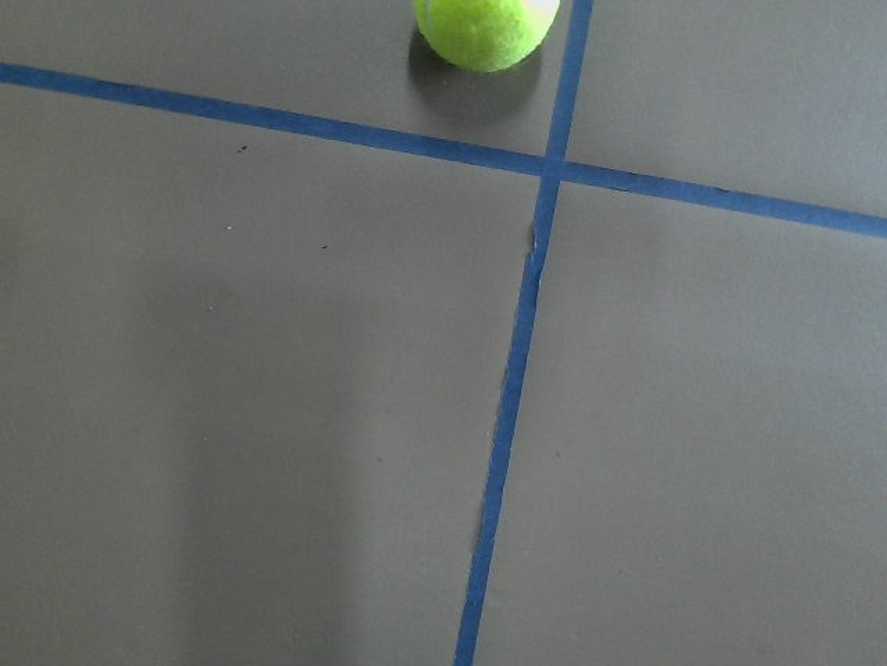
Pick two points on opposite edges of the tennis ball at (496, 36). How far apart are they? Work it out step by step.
True size ≈ 5.3 cm
Endpoints: (424, 36), (543, 36)
Size in the image = 543 - 424 = 119 px
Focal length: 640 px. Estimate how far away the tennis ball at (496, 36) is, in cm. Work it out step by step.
Depth = focal length * true size / size in the image = 640 * 5.3 / 119 = 28.5 cm
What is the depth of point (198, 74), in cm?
32.5
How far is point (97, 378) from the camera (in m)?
0.333
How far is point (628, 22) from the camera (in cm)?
32.6
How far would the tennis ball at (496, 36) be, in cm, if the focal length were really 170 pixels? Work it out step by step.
Depth = focal length * true size / size in the image = 170 * 5.3 / 119 = 7.6 cm
